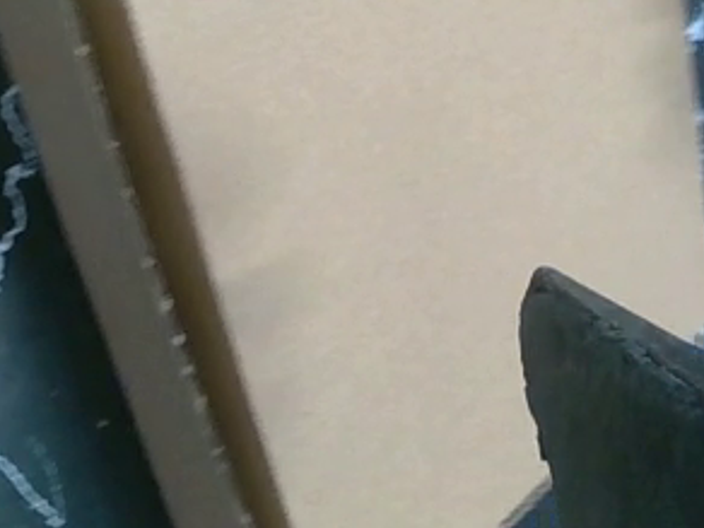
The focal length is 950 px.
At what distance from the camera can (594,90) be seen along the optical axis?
0.834ft

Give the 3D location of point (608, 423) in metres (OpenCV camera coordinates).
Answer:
(0.030, 0.018, 0.115)

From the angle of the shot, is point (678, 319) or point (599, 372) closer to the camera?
point (599, 372)

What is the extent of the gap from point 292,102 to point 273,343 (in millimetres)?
48

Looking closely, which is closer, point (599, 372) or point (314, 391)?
point (599, 372)

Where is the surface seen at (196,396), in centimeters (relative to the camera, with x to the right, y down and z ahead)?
(-3.2, 2.7, 19.7)

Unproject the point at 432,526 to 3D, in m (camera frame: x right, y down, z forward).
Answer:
(0.019, 0.063, 0.238)

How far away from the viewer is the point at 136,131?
170 millimetres

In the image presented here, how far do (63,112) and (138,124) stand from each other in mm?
26

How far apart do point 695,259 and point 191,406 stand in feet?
0.598

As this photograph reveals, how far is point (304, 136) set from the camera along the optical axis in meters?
0.187

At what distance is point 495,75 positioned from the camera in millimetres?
224

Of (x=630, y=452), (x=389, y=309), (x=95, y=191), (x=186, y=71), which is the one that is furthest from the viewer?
(x=389, y=309)

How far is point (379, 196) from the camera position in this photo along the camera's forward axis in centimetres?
20.4

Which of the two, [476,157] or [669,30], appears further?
[669,30]

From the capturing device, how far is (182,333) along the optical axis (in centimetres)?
19.2

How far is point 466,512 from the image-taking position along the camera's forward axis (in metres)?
0.247

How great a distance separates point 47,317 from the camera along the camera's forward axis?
22.4cm

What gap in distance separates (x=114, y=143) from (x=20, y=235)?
0.055 meters

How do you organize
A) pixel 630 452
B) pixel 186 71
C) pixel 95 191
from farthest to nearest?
pixel 95 191
pixel 186 71
pixel 630 452

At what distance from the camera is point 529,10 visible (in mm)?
229

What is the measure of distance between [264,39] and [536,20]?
0.086m
